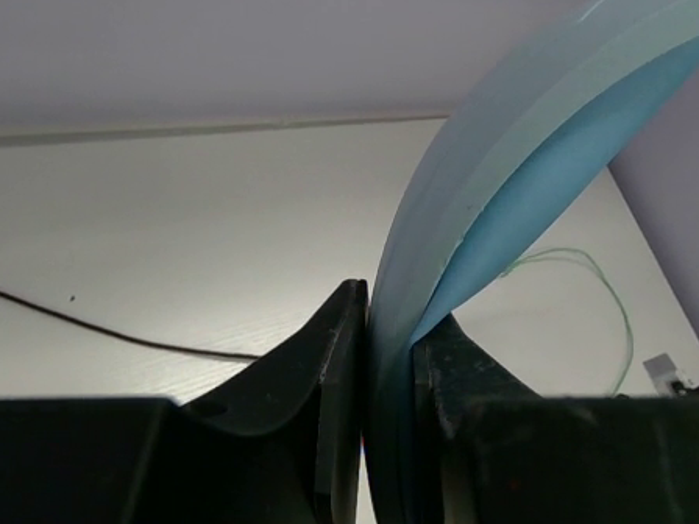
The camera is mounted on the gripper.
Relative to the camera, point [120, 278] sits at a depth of 0.608 m.
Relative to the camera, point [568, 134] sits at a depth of 0.103 m.
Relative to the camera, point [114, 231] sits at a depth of 0.623 m.
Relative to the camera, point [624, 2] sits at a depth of 0.094 m.
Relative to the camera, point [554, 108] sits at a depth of 0.093 m.
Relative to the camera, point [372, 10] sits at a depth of 0.620 m.
